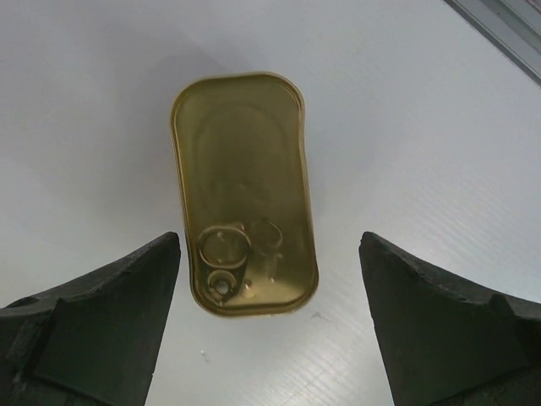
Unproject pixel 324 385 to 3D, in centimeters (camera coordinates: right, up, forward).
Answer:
(3.1, -11.1, 19.9)

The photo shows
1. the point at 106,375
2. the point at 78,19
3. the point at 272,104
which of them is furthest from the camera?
the point at 78,19

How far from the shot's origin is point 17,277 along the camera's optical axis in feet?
0.637

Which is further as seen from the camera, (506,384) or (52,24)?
(52,24)

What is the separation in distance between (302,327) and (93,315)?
0.141 metres

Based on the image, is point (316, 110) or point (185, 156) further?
point (316, 110)

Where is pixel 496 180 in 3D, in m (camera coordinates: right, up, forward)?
(0.127, 0.013, 0.186)

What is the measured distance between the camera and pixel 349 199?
187mm

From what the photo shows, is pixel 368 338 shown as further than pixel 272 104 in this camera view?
Yes

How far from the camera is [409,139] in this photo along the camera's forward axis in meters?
0.184

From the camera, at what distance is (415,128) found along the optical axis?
0.601ft

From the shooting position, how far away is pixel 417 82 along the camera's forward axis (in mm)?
181

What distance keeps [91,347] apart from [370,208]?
152 millimetres

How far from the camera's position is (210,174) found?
13.6 centimetres

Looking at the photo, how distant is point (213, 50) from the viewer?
180 mm

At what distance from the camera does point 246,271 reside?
0.460ft

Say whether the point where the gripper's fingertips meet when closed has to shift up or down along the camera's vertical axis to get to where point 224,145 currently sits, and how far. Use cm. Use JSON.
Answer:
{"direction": "up", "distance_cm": 4.0}

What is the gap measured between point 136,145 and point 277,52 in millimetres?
94

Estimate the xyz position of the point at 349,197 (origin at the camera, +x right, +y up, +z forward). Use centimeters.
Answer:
(4.3, 0.3, 18.7)

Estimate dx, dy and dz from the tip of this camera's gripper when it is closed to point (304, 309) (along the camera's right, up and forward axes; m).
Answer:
(0.020, -0.046, 0.045)

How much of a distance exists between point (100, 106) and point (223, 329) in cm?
14.6

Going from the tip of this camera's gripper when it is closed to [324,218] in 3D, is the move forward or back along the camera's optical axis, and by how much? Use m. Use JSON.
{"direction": "forward", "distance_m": 0.039}

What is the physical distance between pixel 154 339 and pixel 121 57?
150mm

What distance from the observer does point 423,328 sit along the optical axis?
8.8cm

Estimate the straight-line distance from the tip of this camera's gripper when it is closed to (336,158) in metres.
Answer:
0.066

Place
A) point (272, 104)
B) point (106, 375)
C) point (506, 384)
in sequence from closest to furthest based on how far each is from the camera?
point (506, 384), point (106, 375), point (272, 104)

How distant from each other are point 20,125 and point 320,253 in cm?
18.5
